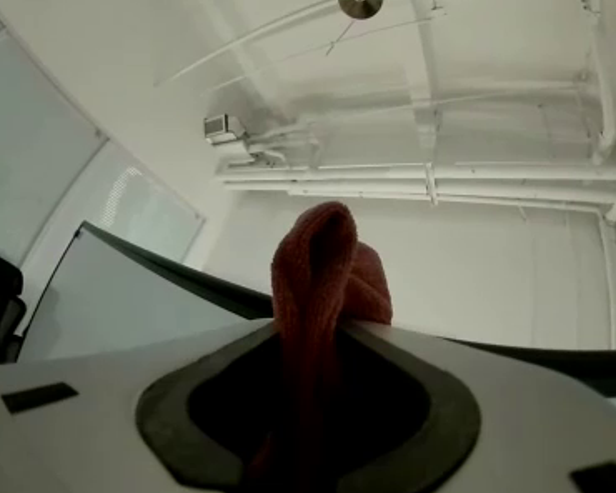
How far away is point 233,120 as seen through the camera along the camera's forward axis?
7.337 feet

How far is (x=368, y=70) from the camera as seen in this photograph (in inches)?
70.39

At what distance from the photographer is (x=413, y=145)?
2.113 metres

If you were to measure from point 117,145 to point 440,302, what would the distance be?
2.709 metres

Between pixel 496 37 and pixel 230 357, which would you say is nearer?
pixel 230 357

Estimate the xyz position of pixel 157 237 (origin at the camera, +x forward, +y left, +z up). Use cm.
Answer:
(215.1, 139.5, 4.4)

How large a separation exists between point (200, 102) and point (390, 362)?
2827 mm

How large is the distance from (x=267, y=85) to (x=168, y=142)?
1149 mm

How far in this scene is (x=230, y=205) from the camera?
279.4 centimetres

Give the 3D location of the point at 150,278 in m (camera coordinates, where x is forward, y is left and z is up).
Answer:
(0.269, 0.181, -0.043)

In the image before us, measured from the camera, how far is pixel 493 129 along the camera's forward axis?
172.6 cm

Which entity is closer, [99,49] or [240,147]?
[99,49]

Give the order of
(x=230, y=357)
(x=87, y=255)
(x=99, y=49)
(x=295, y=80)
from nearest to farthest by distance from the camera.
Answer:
(x=230, y=357) → (x=87, y=255) → (x=99, y=49) → (x=295, y=80)

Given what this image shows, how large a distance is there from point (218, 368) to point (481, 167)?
5.558 feet

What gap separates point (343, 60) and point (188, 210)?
2054mm

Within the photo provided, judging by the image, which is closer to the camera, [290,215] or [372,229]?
[372,229]

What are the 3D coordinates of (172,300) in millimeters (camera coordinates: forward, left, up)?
(232, 131, -56)

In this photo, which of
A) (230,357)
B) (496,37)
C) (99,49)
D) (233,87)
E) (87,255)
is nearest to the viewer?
(230,357)

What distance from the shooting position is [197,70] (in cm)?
204.9

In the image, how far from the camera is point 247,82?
2404 mm

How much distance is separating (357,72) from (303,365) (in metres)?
2.386

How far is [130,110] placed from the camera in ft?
5.478

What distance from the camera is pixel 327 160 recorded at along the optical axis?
2472 millimetres
